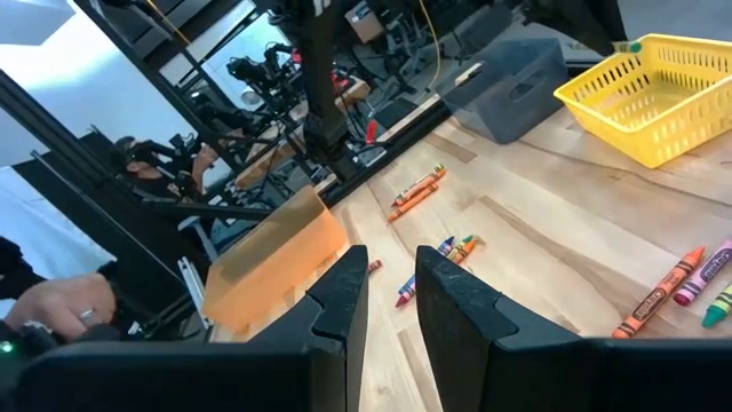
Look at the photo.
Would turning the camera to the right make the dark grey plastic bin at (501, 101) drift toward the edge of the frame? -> No
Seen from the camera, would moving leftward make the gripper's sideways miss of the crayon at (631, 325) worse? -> Yes
